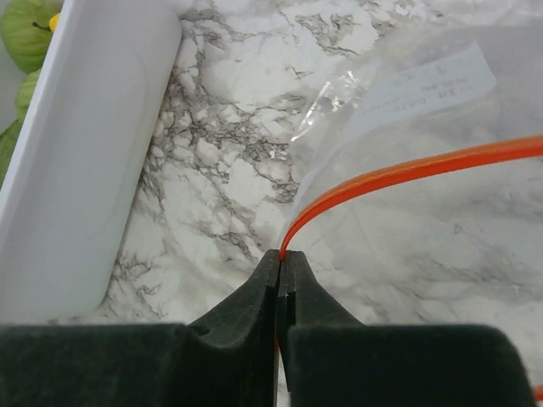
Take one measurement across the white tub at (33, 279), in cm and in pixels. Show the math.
Actual span ≈ 27.0 cm
Opposite edges: (56, 30), (56, 316)
Apparent span = 316 - 30 = 286 px
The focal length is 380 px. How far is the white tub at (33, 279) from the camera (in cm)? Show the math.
Depth = focal length * actual span / apparent span = 380 * 27.0 / 286 = 35.9 cm
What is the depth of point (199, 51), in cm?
44.8
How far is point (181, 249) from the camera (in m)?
0.399
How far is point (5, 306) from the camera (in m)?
0.322
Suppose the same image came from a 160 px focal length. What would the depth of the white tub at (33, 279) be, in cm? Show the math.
Depth = focal length * actual span / apparent span = 160 * 27.0 / 286 = 15.1 cm
